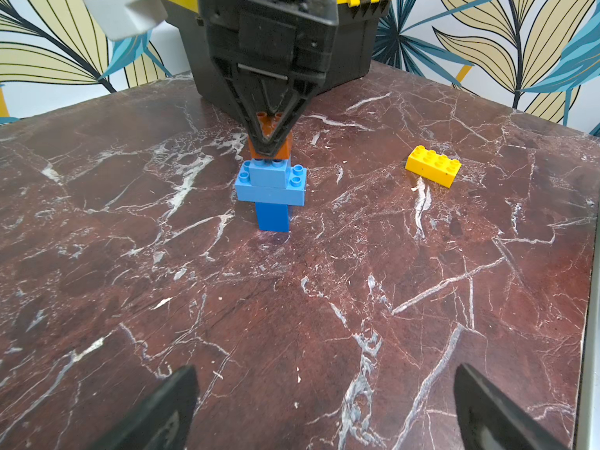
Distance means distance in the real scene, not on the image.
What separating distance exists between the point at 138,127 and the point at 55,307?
0.897 ft

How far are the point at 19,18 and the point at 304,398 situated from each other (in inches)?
23.37

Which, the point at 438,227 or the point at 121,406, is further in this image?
the point at 438,227

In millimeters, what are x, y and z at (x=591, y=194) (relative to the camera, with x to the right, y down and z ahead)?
(400, -40, 323)

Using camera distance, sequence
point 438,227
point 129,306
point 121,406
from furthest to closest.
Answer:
point 438,227 → point 129,306 → point 121,406

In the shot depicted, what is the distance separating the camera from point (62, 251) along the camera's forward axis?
0.274m

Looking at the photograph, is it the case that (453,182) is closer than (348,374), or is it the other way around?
(348,374)

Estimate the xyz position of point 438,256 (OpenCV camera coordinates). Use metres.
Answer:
(0.146, 0.031, 0.263)

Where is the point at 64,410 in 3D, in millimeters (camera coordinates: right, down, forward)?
(-155, 115, 190)

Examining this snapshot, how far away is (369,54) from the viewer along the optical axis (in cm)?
53.3

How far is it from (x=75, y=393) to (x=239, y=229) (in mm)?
166

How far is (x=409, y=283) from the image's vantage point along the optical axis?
9.63 inches

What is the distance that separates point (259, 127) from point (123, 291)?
0.181 m

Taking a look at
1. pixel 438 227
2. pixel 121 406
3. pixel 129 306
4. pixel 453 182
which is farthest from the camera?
pixel 453 182

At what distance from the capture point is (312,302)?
0.235 metres

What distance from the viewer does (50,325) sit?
0.228 m

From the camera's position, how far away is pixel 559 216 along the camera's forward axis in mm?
299

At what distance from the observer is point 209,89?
44.1 cm

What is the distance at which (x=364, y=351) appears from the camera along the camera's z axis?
206mm

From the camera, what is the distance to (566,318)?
218 mm

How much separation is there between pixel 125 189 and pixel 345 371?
1.007 ft

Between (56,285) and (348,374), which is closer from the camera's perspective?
(348,374)

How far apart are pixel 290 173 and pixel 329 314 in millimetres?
126
